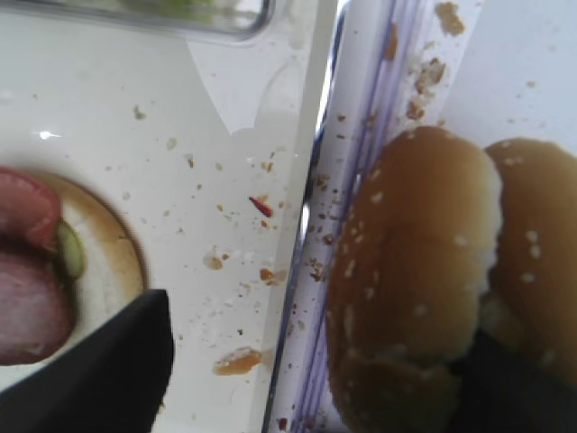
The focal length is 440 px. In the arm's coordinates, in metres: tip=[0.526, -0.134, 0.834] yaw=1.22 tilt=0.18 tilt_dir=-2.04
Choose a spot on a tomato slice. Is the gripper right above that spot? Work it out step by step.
Tomato slice: at (31, 207)
Spot straight below the gripper: (317, 232)
Offset right in the image ≈ -0.104 m
Offset up in the image ≈ 0.013 m
Image right, in the arm's axes = (cos(yaw), sin(yaw)) = (cos(1.22), sin(1.22)) = (0.344, 0.939)
Image up, in the arm's axes = (-sin(yaw), cos(yaw)) = (-0.939, 0.344)
Move = offset right × image right + offset up × image up = -0.104 × (0.344, 0.939) + 0.013 × (-0.939, 0.344) = (-0.048, -0.093) m
Goal = tip + move = (0.526, -0.134) + (-0.048, -0.093) = (0.478, -0.227) m
Length of the move = √((-0.048)² + (-0.093)²) = 0.105 m
Lined up (within 0.02 m)? 0.105 ≥ 0.02, so no
